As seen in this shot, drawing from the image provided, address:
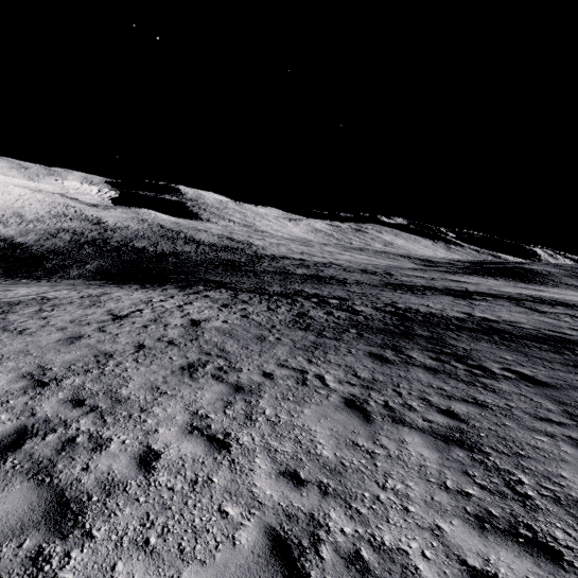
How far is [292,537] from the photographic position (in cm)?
360

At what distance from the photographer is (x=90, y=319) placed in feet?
42.5

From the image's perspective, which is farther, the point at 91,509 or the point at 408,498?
the point at 408,498

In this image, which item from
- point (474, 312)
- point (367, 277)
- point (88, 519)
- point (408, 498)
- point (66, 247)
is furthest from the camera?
point (66, 247)

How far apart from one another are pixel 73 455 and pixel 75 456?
0.15 feet

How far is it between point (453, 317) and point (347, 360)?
35.1ft

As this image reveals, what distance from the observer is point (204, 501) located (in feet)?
13.0

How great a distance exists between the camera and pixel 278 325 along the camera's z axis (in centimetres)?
1509

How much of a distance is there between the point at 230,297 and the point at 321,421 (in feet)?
59.5

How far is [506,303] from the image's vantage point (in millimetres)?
24395

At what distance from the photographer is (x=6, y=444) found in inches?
180

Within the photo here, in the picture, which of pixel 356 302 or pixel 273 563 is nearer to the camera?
pixel 273 563

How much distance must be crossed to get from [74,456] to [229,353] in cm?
572

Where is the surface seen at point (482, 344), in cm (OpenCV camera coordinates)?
(736, 213, 1311)

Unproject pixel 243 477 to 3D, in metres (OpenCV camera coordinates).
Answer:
(-0.61, 2.52, 4.47)

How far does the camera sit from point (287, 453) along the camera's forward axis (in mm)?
5168

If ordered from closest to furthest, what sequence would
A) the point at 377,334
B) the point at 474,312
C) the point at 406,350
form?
1. the point at 406,350
2. the point at 377,334
3. the point at 474,312

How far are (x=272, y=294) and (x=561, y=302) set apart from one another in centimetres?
2203

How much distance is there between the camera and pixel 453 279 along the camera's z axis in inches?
2158

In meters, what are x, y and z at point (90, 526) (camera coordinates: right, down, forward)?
(-2.03, 2.44, 3.41)

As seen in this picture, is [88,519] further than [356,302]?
No

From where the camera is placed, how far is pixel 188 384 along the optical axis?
741 cm

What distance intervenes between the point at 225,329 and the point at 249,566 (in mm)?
10516
